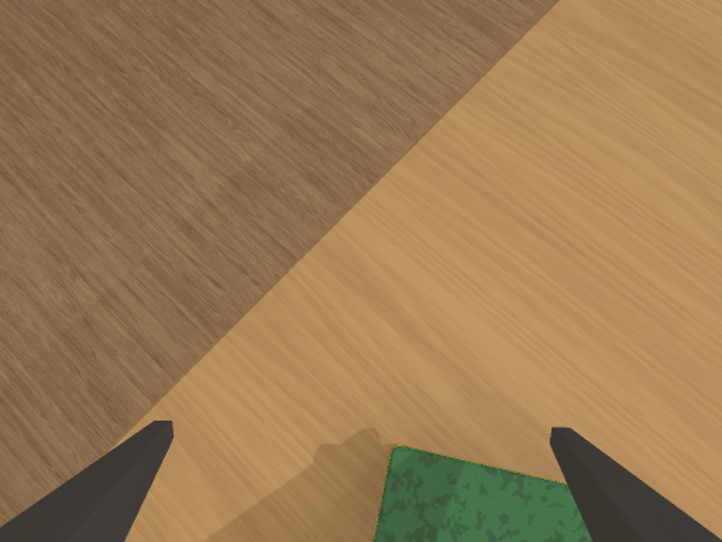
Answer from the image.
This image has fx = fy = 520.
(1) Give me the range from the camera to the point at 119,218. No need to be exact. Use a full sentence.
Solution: The depth of the point at 119,218 is 1226 mm.
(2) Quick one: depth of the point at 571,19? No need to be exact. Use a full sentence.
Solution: The point at 571,19 lies at roughly 268 mm from the camera.
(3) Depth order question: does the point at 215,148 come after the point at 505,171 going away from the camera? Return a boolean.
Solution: true
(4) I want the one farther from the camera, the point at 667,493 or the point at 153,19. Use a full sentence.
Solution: Depth comparison of the point at 667,493 and the point at 153,19: the farther is the point at 153,19.
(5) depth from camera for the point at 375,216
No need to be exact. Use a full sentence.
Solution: The range from the camera to the point at 375,216 is 240 mm.
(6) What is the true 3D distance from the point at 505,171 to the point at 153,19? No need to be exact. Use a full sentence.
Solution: Measured point to point, the point at 505,171 and the point at 153,19 are 1453 mm apart.
